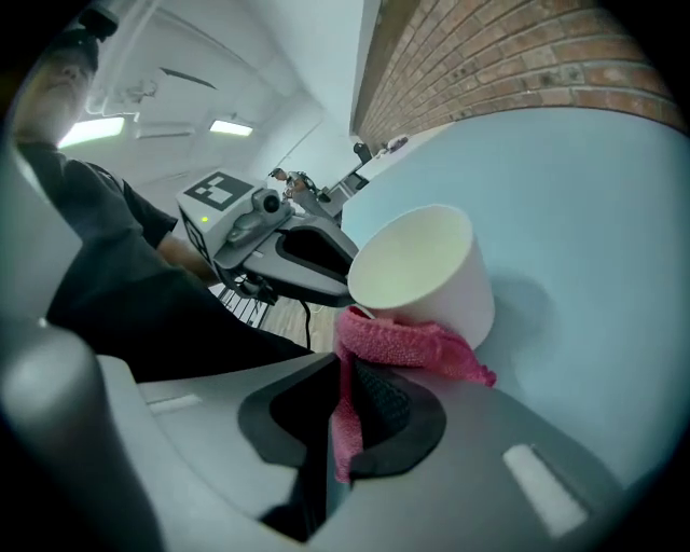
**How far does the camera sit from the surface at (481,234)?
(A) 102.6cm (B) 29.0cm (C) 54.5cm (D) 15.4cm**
(D)

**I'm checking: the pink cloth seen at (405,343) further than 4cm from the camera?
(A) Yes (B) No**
(A)

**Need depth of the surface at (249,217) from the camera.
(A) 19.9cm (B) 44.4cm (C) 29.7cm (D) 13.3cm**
(D)

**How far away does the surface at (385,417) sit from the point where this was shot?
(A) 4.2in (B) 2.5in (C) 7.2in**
(B)

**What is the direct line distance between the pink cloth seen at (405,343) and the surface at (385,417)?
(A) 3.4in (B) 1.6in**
(B)

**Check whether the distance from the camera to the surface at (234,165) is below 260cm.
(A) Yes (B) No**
(B)

